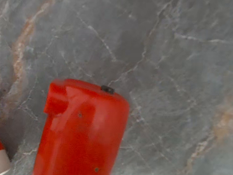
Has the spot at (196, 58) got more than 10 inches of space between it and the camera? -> No.
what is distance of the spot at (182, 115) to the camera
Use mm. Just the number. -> 111
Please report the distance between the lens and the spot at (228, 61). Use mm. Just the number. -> 106
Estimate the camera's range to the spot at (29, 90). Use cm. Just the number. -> 12.3
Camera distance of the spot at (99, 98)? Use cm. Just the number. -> 8.7
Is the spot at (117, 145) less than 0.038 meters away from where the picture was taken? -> No.
